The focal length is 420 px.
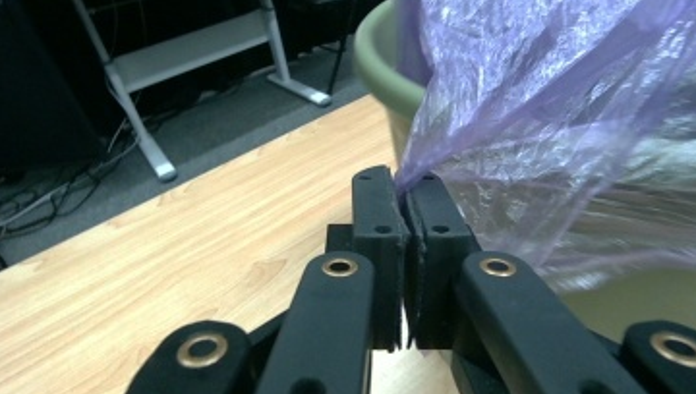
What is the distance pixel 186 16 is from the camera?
6.297 feet

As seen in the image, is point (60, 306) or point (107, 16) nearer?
point (60, 306)

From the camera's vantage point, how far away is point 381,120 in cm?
52.0

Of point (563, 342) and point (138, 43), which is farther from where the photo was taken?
point (138, 43)

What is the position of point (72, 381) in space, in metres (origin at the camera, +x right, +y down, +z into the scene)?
(-0.192, 0.129, 0.295)

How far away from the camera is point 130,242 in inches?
15.85

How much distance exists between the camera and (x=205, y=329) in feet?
0.199

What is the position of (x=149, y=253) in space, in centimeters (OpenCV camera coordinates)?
(-18.0, 5.2, 38.6)

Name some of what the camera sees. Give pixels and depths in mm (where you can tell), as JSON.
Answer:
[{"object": "bin", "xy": [381, 56]}, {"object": "bag", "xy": [579, 111], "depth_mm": 97}]

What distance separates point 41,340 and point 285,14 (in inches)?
82.68

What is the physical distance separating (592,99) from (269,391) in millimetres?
95

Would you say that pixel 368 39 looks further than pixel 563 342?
Yes

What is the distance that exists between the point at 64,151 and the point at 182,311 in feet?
5.145

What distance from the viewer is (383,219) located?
0.285 feet

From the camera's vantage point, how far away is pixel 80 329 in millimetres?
330

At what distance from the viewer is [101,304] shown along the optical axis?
346 millimetres

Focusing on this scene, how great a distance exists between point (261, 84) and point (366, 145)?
1911 millimetres

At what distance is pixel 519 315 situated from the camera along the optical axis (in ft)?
0.195
